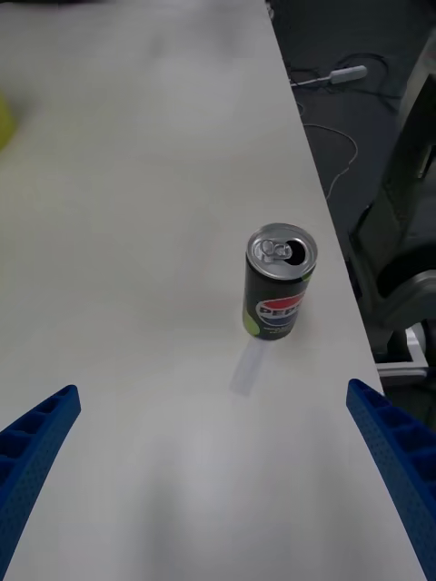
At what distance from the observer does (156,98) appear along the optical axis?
0.561m

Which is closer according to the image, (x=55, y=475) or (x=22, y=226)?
(x=55, y=475)

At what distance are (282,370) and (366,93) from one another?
2190mm

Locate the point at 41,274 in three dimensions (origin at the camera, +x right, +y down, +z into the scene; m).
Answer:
(-0.189, -0.019, 0.383)

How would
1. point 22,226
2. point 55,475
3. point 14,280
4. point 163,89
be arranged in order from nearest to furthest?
point 55,475 → point 14,280 → point 22,226 → point 163,89

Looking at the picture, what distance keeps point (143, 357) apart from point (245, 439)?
0.116m

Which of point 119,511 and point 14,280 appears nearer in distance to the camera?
point 119,511

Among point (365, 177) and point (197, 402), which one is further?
point (365, 177)

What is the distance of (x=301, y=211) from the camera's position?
41.9 cm

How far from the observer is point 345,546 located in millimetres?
247

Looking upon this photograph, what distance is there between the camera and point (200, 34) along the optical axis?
0.672 metres

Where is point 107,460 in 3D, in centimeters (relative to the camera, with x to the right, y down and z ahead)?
(-8.7, 13.4, 28.2)

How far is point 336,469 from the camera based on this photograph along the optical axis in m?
0.273

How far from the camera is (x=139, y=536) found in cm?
25.4

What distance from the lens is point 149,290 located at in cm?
36.9

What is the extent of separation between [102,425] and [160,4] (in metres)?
0.858

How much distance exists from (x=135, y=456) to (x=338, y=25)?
302.8 cm

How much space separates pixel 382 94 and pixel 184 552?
2.339m

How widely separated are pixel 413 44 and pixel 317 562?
2.888 metres

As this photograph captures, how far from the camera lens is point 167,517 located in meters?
0.260

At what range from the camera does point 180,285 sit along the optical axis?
37.0 centimetres

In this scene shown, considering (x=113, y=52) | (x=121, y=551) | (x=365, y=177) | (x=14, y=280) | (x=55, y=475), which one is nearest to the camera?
(x=121, y=551)

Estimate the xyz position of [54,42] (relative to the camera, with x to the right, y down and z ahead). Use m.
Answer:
(-0.311, -0.481, 0.679)
